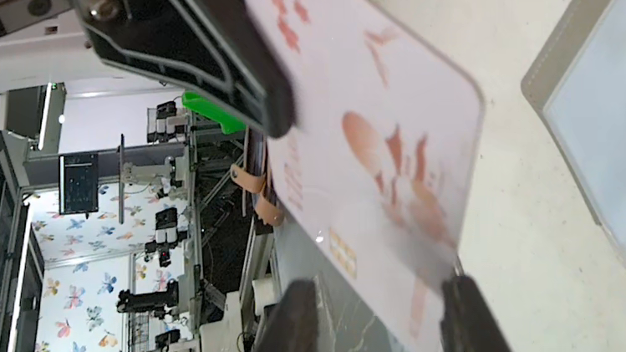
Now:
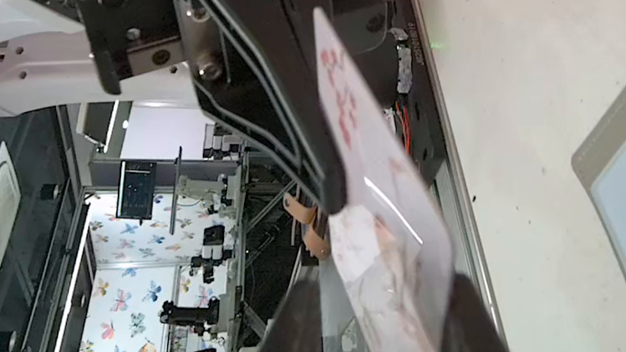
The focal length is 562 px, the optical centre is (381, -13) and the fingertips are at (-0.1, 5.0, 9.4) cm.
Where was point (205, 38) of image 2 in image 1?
out of view
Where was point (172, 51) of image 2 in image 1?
out of view
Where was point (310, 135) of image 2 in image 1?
[242, 50]
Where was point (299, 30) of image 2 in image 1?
out of view
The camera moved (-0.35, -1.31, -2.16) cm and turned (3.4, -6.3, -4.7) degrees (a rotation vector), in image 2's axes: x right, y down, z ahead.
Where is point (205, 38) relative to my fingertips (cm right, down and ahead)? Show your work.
Match in image 1: out of view, so can't triangulate
Estimated depth ≈ 16.8 cm
Right of the camera = (x - centre x) * depth / focal length = (205 - 381) * 16.8 / 562 = -5.3 cm
Down from the camera = (y - centre y) * depth / focal length = (38 - (-13)) * 16.8 / 562 = 1.5 cm
From the fingertips = (right, down, depth) - fingertips = (-5.3, 1.5, 16.8) - (-0.1, 5.0, 9.4) = (-5.2, -3.5, 7.4) cm
If I closed now, would that point be between the fingertips? no
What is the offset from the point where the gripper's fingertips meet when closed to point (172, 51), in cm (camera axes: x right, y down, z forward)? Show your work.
Match in image 1: out of view, so can't triangulate
Estimated depth ≈ 18.8 cm
Right of the camera = (x - centre x) * depth / focal length = (172 - 381) * 18.8 / 562 = -7.0 cm
Down from the camera = (y - centre y) * depth / focal length = (51 - (-13)) * 18.8 / 562 = 2.1 cm
From the fingertips = (right, down, depth) - fingertips = (-7.0, 2.1, 18.8) - (-0.1, 5.0, 9.4) = (-6.9, -2.9, 9.4) cm
If I closed now, would that point be between the fingertips? no
